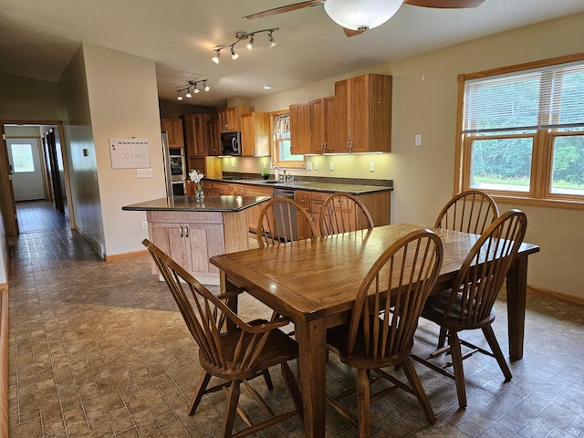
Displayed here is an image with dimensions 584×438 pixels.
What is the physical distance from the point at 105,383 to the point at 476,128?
3745 mm

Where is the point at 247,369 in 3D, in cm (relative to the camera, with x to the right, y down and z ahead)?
(-18, 60, 147)

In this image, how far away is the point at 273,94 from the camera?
6.27 metres

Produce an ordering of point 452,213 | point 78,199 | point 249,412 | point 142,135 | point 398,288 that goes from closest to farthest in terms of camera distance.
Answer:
1. point 398,288
2. point 249,412
3. point 452,213
4. point 142,135
5. point 78,199

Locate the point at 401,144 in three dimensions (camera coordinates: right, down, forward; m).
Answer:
(1.29, -0.88, 4.35)

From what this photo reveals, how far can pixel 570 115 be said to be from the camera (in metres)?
2.98

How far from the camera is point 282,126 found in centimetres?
625

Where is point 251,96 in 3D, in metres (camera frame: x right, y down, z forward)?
(-0.73, -2.22, 6.64)

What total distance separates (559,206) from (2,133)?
24.9ft

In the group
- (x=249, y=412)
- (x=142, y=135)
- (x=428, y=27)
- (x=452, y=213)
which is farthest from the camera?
(x=142, y=135)

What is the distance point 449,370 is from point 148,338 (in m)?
2.04

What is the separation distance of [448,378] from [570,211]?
1.96m

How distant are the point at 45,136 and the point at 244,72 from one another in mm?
7472

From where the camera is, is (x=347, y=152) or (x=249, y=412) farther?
(x=347, y=152)

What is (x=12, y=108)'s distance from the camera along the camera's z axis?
5.96 meters

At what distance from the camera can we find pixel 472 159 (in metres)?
3.71

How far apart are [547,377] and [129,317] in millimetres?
2951

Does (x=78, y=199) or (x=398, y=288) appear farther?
(x=78, y=199)

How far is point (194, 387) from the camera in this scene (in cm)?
208

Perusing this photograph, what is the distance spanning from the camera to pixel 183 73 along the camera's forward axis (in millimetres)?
5246

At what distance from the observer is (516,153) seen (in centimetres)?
338

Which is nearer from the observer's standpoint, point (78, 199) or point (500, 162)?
point (500, 162)

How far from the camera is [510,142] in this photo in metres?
3.40
